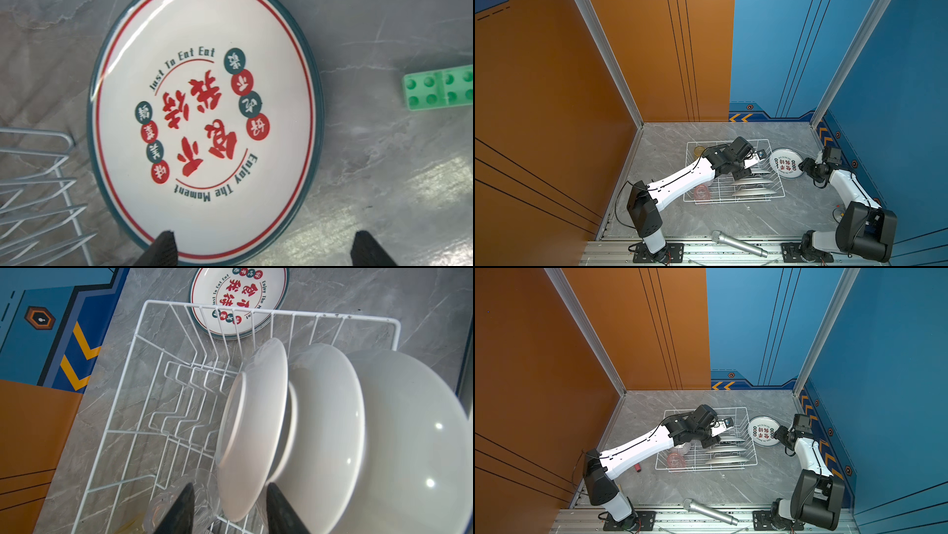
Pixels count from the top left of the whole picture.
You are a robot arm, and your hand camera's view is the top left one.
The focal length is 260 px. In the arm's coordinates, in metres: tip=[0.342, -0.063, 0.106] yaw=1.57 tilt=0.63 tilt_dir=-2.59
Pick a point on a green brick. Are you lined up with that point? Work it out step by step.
Green brick: pixel (472, 82)
Where the gripper would land, going straight down: (302, 195)
Gap right in the picture ≈ 0.090 m
Gap up in the picture ≈ 0.060 m
Picture right, in the arm's axes = (cos(yaw), sin(yaw)) = (cos(1.57), sin(1.57)) = (0.001, 1.000)
Picture up, in the arm's axes = (-sin(yaw), cos(yaw)) = (-1.000, 0.001)
Move = gap right * picture right + gap up * picture up = 0.090 * (0.001, 1.000) + 0.060 * (-1.000, 0.001) = (-0.060, 0.090) m
Goal = tip + move = (0.342, -0.063) + (-0.060, 0.090) = (0.282, 0.027) m
Distance to move = sqrt((-0.060)^2 + 0.090^2) = 0.108 m
Lined up (within 0.02 m)? 0.108 >= 0.02, so no
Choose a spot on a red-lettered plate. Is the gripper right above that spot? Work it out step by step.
Red-lettered plate: pixel (206, 118)
Where the gripper would land, going straight down: (302, 195)
Gap right in the picture ≈ -0.078 m
Gap up in the picture ≈ 0.042 m
Picture right, in the arm's axes = (cos(yaw), sin(yaw)) = (cos(1.57), sin(1.57)) = (0.001, 1.000)
Picture up, in the arm's axes = (-sin(yaw), cos(yaw)) = (-1.000, 0.001)
Move = gap right * picture right + gap up * picture up = -0.078 * (0.001, 1.000) + 0.042 * (-1.000, 0.001) = (-0.042, -0.078) m
Goal = tip + move = (0.342, -0.063) + (-0.042, -0.078) = (0.300, -0.141) m
Distance to move = sqrt((-0.042)^2 + (-0.078)^2) = 0.089 m
Lined up (within 0.02 m)? 0.089 >= 0.02, so no
